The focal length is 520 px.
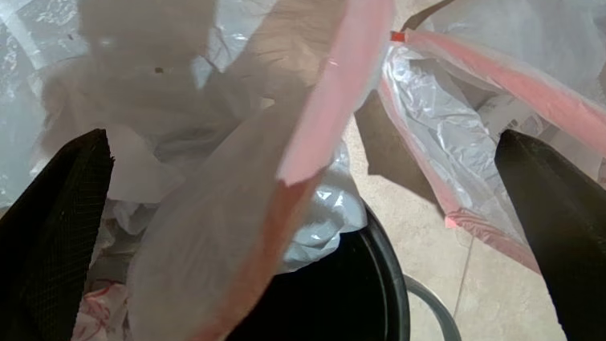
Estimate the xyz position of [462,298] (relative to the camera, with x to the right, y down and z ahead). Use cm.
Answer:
(19.1, 15.5, 64.0)

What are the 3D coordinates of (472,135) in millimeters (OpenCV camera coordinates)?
(151, -30, 478)

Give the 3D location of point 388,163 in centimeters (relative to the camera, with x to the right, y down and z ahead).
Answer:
(9.4, -0.7, 59.0)

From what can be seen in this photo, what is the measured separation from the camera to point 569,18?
1.612 feet

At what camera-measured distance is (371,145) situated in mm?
582

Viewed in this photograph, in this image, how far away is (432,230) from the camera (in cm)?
61.7

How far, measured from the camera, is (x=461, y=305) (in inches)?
25.25

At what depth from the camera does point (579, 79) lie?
1.496ft

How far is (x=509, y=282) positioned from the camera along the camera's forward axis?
65.1cm

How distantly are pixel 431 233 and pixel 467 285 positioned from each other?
84mm

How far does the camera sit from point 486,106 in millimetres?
570

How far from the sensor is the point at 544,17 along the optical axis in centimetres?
49.8

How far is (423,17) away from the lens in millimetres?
565

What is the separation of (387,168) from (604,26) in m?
0.244

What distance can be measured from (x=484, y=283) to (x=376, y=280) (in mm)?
358
